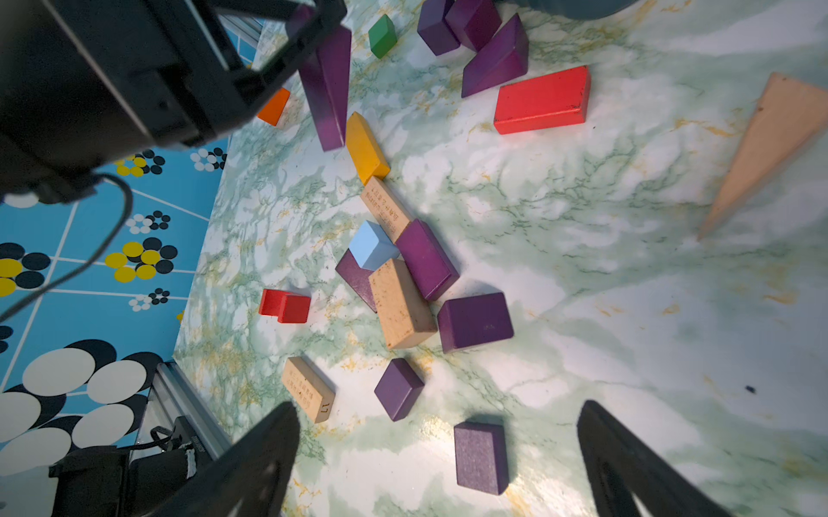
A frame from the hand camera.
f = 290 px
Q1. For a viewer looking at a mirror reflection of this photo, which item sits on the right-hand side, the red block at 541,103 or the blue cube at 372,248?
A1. the blue cube

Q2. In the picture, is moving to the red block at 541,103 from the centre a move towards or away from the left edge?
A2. away from

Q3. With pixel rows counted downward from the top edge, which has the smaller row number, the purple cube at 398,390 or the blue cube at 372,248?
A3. the blue cube

